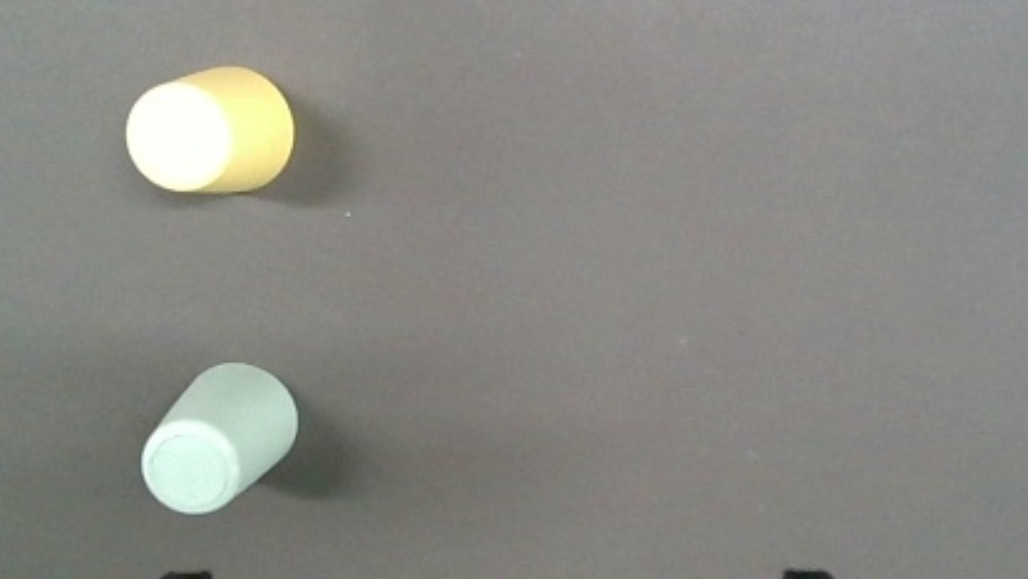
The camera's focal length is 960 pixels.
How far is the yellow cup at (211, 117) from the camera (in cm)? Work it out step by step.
Actual size ≈ 6.9 cm
Endpoints: (211, 70), (211, 192)
Size in pixels = 192 - 70 = 122 px
Distance = focal length × actual size / size in pixels = 960 × 6.9 / 122 = 54.3 cm
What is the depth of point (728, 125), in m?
0.581
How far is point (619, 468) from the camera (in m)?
0.624
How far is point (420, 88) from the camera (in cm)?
57.9
